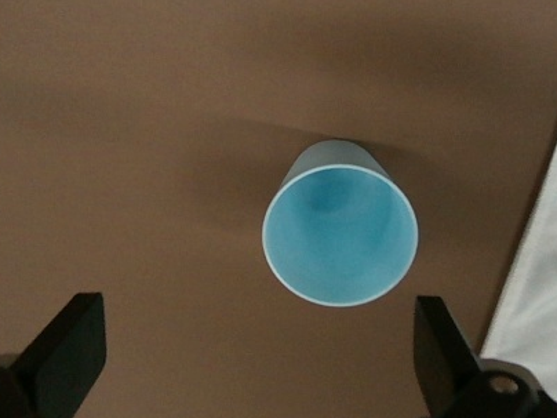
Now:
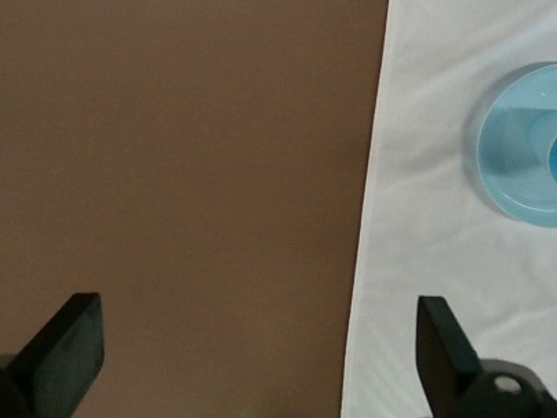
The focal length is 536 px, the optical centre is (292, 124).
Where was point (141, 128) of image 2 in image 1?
[106, 277]
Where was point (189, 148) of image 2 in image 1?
[184, 316]
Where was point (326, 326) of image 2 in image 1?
out of view
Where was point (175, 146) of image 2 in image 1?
[161, 311]
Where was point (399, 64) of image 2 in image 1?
[554, 230]
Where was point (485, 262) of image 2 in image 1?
out of view
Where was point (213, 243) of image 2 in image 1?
out of view
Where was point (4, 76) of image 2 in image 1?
out of view
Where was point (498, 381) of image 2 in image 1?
on the gripper
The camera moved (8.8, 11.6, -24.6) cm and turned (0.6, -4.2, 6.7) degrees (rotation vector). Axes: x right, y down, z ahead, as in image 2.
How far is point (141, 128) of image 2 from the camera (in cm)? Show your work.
Match in image 1: (106, 277)
Lens distortion: small
Without the rotation = (106, 277) rotated by (-0.6, 4.2, -6.7) degrees = (167, 298)
Shift in y = 298 − 128 = 170 px
Pixels from centre = 298 − 124 = 174 px
Depth = (focal length × move down − pixels from centre × move ahead) ÷ shift = (536 × 11.6 − 174 × (-24.6)) ÷ 170 = (6217.6 − (-4280.4)) ÷ 170 = 10498 ÷ 170 = 61.8 cm
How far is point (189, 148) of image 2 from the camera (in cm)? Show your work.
Match in image 1: (184, 316)
Lens distortion: small
Without the rotation = (184, 316) rotated by (-0.6, 4.2, -6.7) degrees = (247, 329)
Shift in y = 329 − 148 = 181 px
Pixels from centre = 329 − 124 = 205 px
Depth = (focal length × move down − pixels from centre × move ahead) ÷ shift = (536 × 11.6 − 205 × (-24.6)) ÷ 181 = (6217.6 − (-5043)) ÷ 181 = 11260.6 ÷ 181 = 62.2 cm
